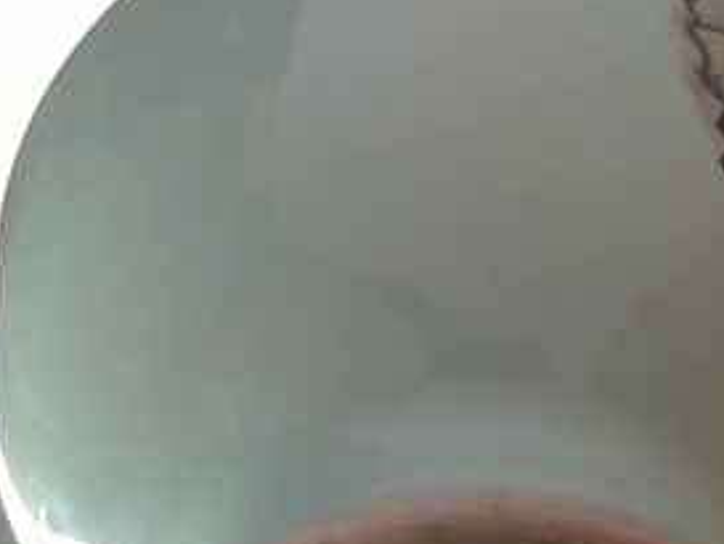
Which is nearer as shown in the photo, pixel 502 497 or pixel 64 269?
pixel 502 497

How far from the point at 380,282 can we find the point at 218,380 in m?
0.015

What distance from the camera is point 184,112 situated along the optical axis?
9.0 centimetres

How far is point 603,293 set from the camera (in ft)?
0.258

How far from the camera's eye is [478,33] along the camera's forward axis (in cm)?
8.6

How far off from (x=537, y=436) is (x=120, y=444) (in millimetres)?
36

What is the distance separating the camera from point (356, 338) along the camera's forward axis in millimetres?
79

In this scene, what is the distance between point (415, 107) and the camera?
0.274 ft

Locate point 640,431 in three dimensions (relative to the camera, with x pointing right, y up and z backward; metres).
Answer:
(0.021, -0.012, -0.077)

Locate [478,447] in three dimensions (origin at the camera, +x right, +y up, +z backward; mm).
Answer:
(8, -13, -73)

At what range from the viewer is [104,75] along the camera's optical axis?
98 millimetres

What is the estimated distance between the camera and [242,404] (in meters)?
0.082

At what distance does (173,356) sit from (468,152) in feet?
0.095

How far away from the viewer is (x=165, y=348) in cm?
8.6

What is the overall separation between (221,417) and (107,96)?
33mm

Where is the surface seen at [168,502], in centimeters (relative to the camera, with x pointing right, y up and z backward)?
(-1.6, -1.9, -8.5)

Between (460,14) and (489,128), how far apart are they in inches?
0.44

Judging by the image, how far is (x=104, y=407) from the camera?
3.55 inches
